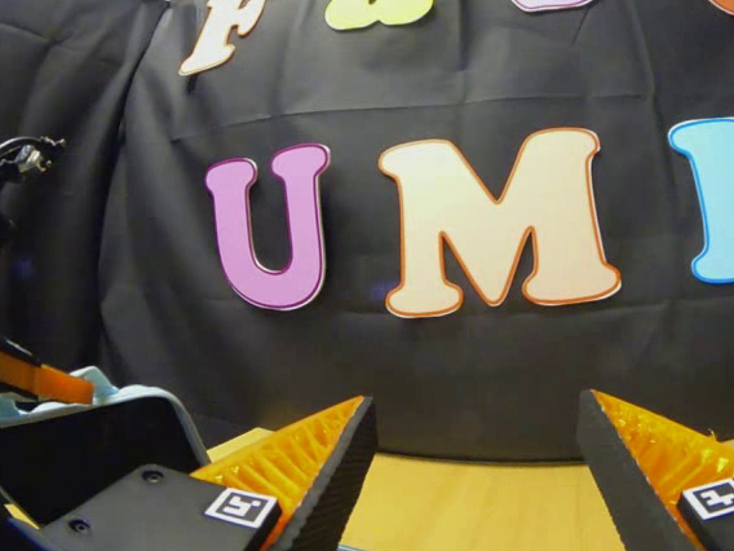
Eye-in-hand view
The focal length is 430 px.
(1) How far away does the spot at (335, 43) sit from the point where this was shot? A rough figure will do. Say it as you would aloud.
Solution: seven hundred forty-five millimetres
(2) Work out how far the spot at (477, 193) is from the camera's viewpoint. A rough figure will do. Say it as you would aloud.
Solution: six hundred forty-nine millimetres
(3) Do you think the spot at (432, 105) or the spot at (733, 282) is closer to the camera?
Solution: the spot at (733, 282)
